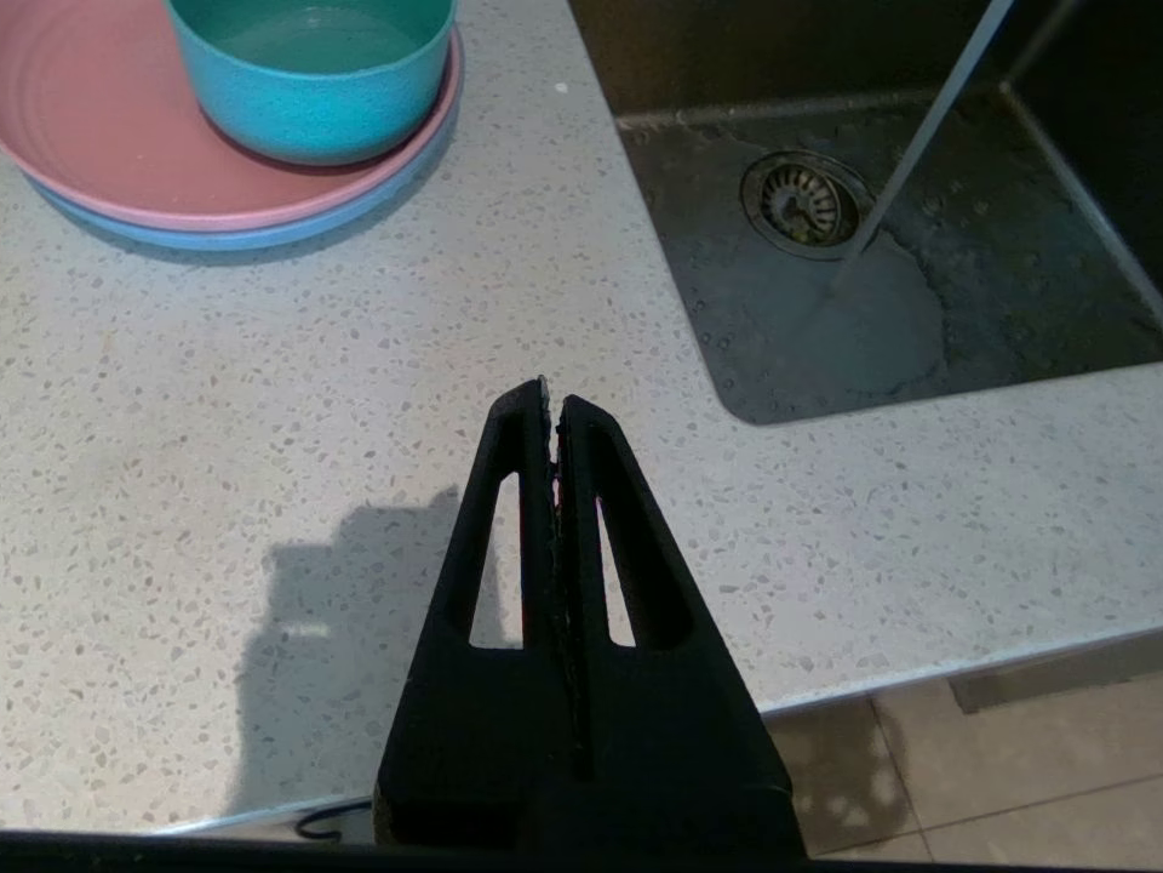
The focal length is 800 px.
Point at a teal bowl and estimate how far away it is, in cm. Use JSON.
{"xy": [345, 50], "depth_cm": 35.8}
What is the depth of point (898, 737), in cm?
101.2
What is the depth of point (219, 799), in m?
0.243
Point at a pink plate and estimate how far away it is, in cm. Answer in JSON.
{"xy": [75, 89], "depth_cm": 34.1}
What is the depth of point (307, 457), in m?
0.295
